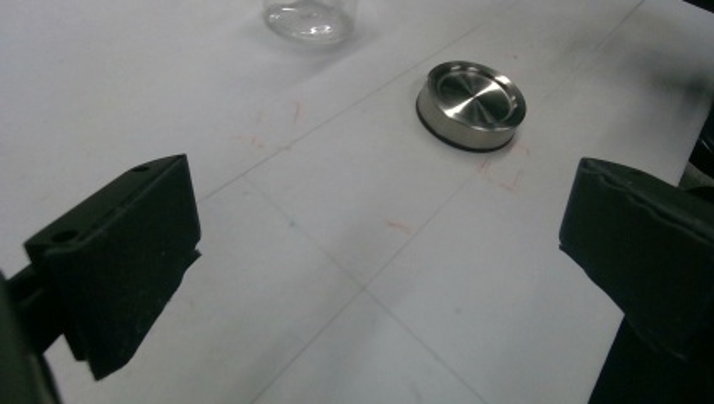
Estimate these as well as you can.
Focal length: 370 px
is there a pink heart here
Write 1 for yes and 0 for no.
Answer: 0
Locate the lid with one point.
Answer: (x=470, y=103)
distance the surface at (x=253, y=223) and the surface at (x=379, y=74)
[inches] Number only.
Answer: 6.1
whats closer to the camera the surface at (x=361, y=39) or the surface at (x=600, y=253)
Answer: surface at (x=600, y=253)
